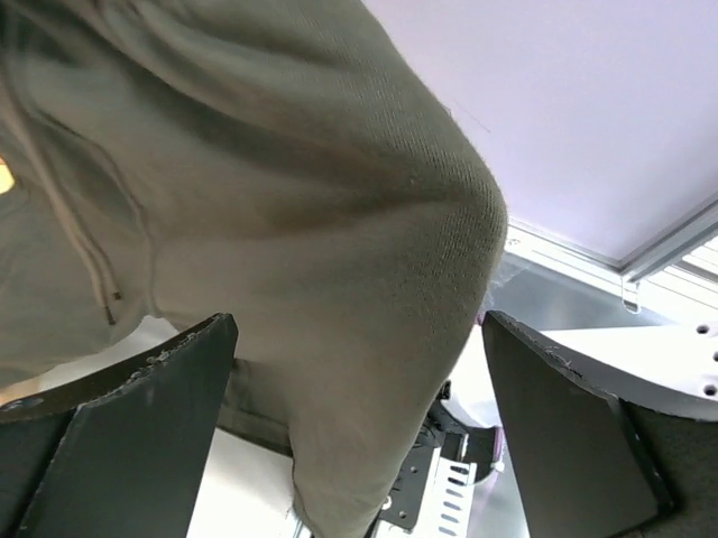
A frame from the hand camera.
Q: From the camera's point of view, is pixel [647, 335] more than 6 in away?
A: Yes
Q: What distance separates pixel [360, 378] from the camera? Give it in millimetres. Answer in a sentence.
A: The depth of pixel [360, 378] is 182 mm.
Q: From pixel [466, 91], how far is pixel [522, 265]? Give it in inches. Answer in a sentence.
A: The 3D distance between pixel [466, 91] and pixel [522, 265] comes to 9.3 in.
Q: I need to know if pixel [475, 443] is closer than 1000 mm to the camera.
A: Yes
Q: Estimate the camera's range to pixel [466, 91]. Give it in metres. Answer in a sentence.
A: The camera is separated from pixel [466, 91] by 0.477 m.
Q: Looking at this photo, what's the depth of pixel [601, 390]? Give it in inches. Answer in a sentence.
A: The estimated depth of pixel [601, 390] from the camera is 3.2 in.
